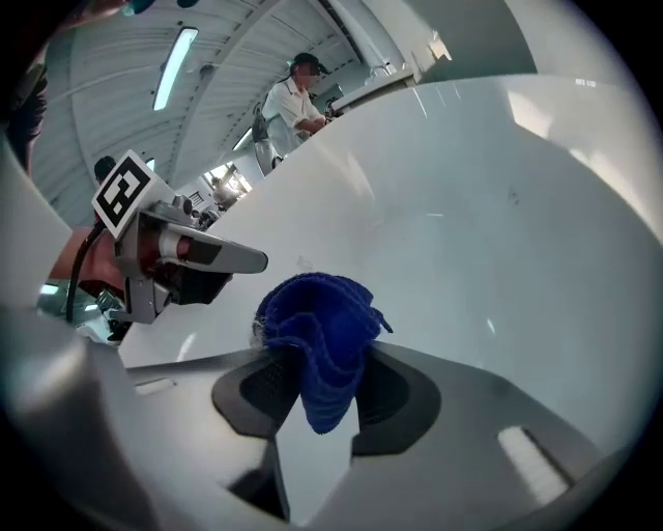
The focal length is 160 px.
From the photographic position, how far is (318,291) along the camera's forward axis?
9.3 centimetres

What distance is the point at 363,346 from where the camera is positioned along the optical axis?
86 mm

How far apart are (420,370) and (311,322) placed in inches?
2.42

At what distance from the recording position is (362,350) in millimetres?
86

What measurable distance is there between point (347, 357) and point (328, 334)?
0.72 inches

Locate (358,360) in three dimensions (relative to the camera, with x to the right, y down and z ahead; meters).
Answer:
(0.017, 0.059, 0.086)

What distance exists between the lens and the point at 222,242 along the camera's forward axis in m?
0.12

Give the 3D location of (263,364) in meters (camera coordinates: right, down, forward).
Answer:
(-0.034, 0.050, 0.067)

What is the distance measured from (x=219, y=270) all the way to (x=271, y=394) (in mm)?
114

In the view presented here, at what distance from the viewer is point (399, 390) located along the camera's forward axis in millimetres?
57

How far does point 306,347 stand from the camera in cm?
8.3

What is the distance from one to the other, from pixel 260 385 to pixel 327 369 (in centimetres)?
3.8

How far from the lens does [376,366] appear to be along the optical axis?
7.5 cm

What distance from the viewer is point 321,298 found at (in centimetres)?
9.3

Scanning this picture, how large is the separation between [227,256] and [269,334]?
0.293 feet

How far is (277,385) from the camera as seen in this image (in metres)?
0.07

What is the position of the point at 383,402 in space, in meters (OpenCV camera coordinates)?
(0.029, 0.076, 0.066)
